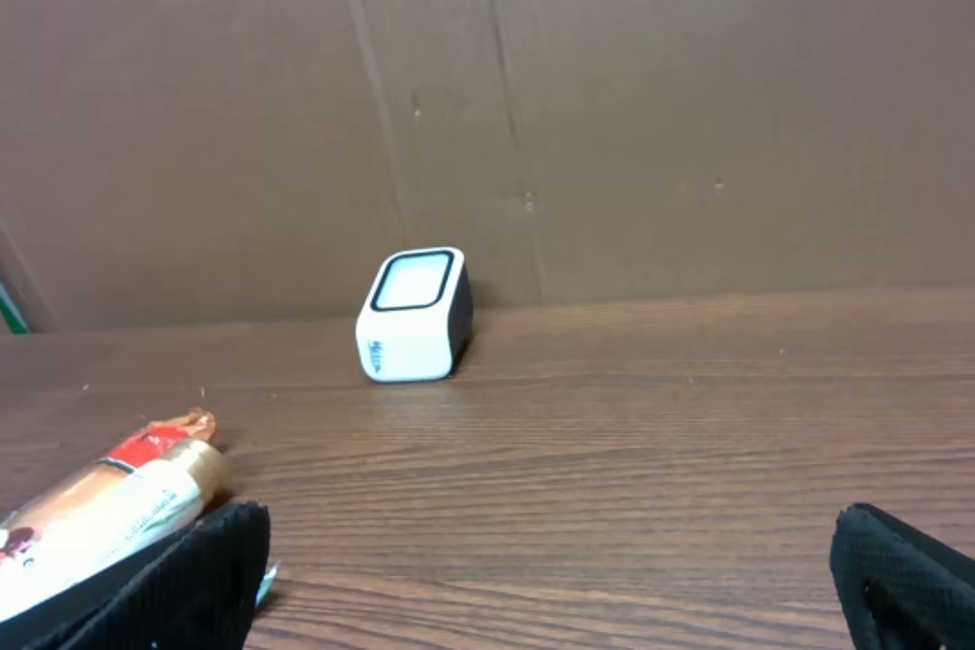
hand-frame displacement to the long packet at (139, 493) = 25.9 cm left; 18.0 cm down; 21.6 cm forward
